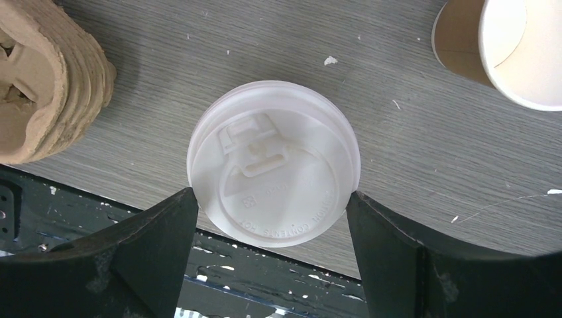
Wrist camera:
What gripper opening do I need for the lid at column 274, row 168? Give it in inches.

3.2

